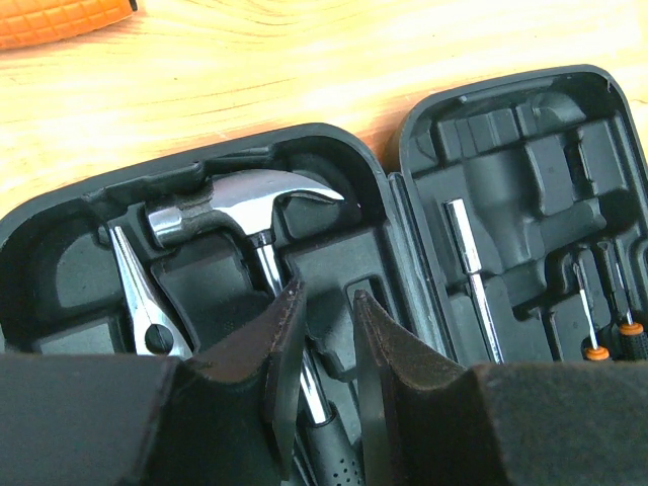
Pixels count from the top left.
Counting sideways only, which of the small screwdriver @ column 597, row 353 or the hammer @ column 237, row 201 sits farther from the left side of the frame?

the small screwdriver

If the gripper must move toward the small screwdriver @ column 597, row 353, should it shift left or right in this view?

right

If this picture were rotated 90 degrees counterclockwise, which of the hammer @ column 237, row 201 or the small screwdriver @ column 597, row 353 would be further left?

the hammer

